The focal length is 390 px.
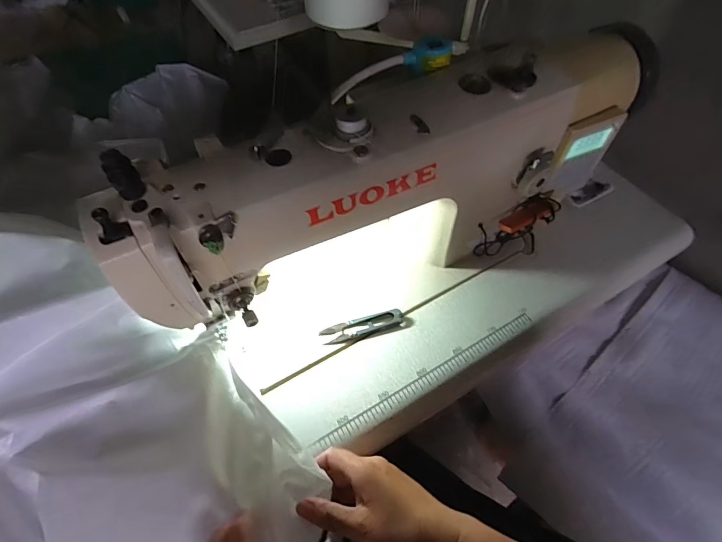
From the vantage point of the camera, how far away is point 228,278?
0.326 m

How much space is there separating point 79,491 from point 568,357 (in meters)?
0.670

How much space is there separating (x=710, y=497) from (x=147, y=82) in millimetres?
1912

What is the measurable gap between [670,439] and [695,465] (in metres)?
0.045

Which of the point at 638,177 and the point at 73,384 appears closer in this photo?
the point at 73,384

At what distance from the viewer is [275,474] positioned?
0.350 meters

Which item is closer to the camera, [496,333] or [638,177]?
[496,333]

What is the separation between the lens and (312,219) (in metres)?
0.324

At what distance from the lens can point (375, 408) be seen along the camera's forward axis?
0.418 meters

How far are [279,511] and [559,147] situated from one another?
1.484ft

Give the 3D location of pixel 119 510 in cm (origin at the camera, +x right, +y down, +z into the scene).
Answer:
(-20.5, 20.3, 33.1)

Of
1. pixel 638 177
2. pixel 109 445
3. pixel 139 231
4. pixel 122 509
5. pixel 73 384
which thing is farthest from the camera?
pixel 638 177

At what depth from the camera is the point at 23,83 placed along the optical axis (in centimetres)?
131.0

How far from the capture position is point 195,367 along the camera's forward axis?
415 mm

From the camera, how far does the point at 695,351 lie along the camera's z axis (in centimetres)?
66.2

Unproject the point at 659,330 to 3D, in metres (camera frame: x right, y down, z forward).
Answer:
(0.521, 0.103, 0.681)

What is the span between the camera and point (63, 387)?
0.404 metres

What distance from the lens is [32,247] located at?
456mm

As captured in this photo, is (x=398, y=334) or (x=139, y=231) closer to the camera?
(x=139, y=231)

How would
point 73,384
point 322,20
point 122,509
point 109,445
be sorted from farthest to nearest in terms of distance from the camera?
1. point 322,20
2. point 73,384
3. point 109,445
4. point 122,509

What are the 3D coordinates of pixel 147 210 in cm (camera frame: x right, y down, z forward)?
(-15.3, -4.3, 28.0)

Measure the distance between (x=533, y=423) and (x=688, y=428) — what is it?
21.9 cm

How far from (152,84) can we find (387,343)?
5.038ft
